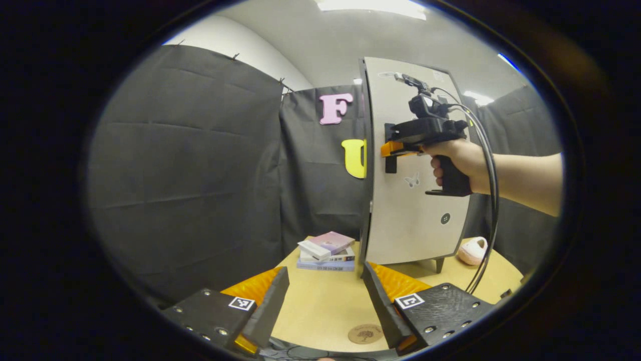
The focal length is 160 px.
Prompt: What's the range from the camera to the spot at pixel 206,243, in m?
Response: 0.613 m

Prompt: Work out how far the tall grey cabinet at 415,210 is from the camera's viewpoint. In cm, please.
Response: 42.2 cm

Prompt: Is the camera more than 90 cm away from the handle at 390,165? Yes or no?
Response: No

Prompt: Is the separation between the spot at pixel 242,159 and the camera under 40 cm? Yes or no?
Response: No

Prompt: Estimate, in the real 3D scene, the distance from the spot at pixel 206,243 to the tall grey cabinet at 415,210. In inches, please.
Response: 36.8 in

